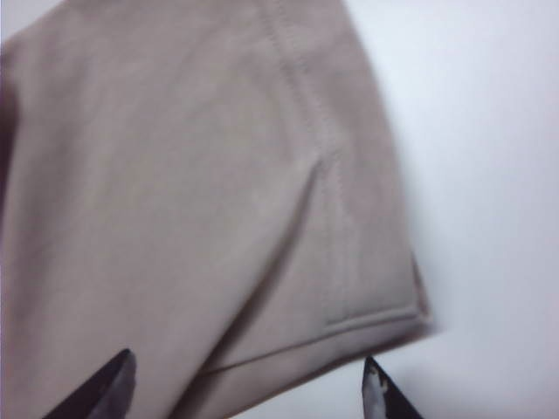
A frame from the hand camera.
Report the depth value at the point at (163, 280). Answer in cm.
15.1 cm
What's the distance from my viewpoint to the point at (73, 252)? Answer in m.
0.165 m
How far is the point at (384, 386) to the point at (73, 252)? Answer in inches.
5.3 in
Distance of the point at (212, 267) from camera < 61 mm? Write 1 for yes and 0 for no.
0
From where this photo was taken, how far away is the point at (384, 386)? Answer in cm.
8.7 cm
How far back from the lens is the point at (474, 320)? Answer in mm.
111 mm
